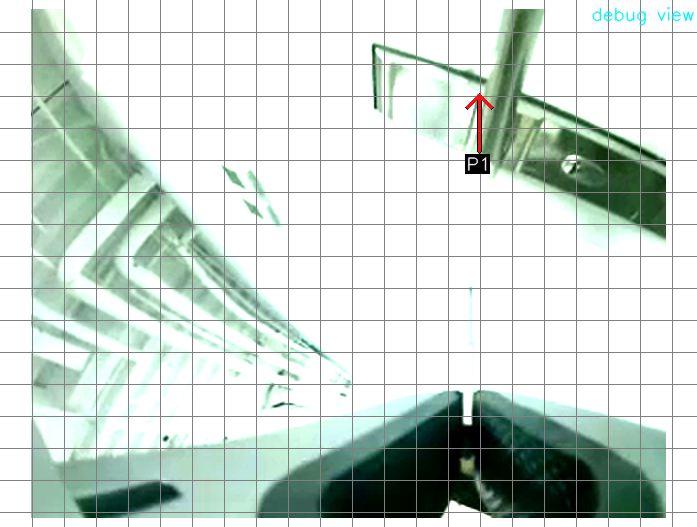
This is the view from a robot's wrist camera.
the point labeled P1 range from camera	21.2 cm
